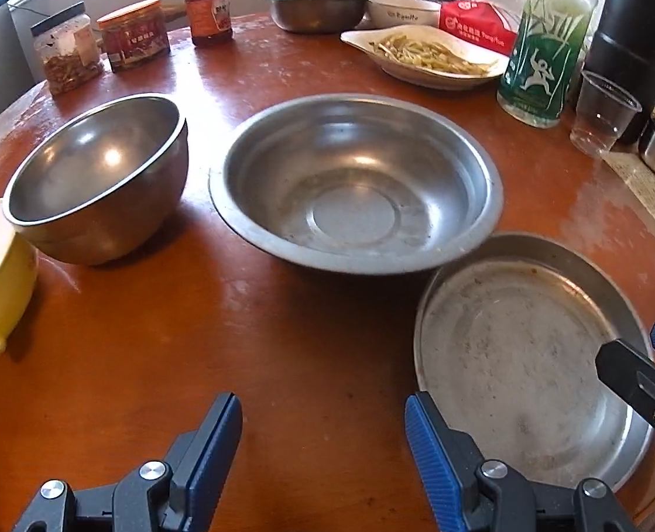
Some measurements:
**Question:** closer one? the surface at (346, 14) / the surface at (124, 289)
**Answer:** the surface at (124, 289)

**Question:** Is it the case that the surface at (379, 323) is closer to the camera than the surface at (345, 191)?
**Answer:** yes

**Question:** closest to cam between the surface at (267, 387) and the surface at (145, 271)?
**Answer:** the surface at (267, 387)

**Question:** What's the depth to the surface at (61, 360)?
**Answer:** 15.0 cm

**Question:** Find the distance between the surface at (267, 387) and the surface at (61, 360).
**Answer:** 11.8 cm

**Question:** what's the real distance the surface at (346, 14) to the surface at (124, 289)
**Answer:** 46.9 cm

